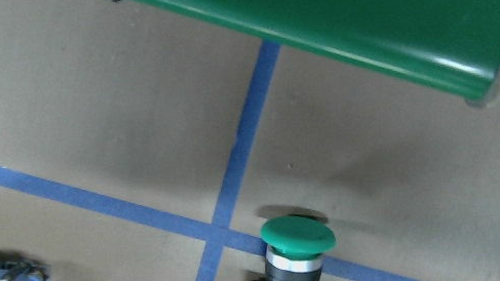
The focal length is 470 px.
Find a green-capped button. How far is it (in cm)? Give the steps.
Pixel: (298, 237)
Endpoints: (262, 237), (334, 237)
Span in pixels = 334 - 262 = 72 px
Actual span: about 3.6 cm
Distance from the camera = focal length * actual span / span in pixels = 470 * 3.6 / 72 = 23.5 cm
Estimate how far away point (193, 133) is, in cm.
25.2
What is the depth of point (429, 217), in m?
0.26
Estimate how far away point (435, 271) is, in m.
0.27
